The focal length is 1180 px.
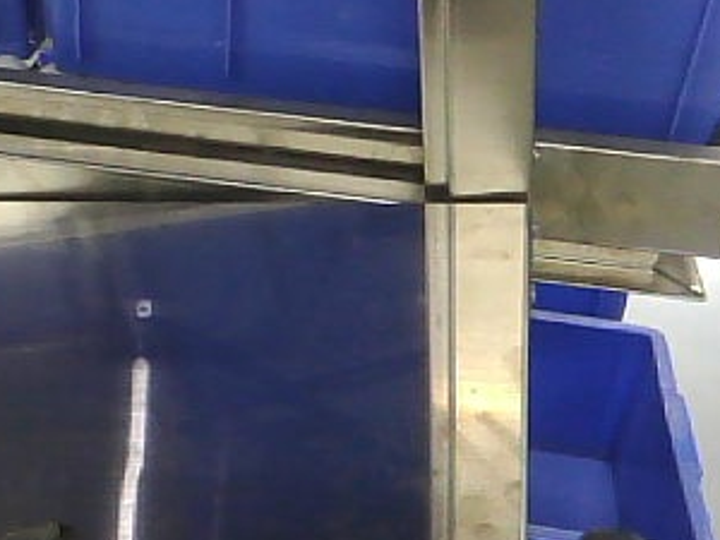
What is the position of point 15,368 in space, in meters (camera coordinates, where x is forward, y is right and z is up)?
(0.583, -0.171, -0.049)

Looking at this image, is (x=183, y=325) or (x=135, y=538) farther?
(x=183, y=325)

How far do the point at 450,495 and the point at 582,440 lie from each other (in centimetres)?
93.4

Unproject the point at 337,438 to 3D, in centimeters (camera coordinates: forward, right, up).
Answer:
(52.8, -1.0, -7.5)

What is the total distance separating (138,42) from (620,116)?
0.32 m

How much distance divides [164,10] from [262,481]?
1.258 ft

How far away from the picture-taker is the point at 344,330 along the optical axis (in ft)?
1.97

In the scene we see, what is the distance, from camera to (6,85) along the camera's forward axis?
75.4 centimetres

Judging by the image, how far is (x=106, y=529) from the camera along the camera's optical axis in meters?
0.48

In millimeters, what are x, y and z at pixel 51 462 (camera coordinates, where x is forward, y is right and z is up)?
(521, -137, -85)

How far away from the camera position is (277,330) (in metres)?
0.60

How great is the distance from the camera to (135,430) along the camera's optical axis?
1.762 feet

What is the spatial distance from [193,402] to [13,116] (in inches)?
11.89

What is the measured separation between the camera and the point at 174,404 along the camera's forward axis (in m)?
0.55

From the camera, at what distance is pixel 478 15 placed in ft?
2.14

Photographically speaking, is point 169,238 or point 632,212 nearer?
point 169,238

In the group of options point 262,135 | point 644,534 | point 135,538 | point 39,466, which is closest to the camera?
point 135,538

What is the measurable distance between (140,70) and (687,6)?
35.0 centimetres

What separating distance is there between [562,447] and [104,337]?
895 millimetres

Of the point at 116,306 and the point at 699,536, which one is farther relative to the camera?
the point at 699,536

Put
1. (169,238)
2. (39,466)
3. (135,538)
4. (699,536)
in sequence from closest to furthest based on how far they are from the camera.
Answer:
(135,538) → (39,466) → (169,238) → (699,536)

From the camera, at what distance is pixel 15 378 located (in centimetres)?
57.7

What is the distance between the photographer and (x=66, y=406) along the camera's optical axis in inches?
21.85
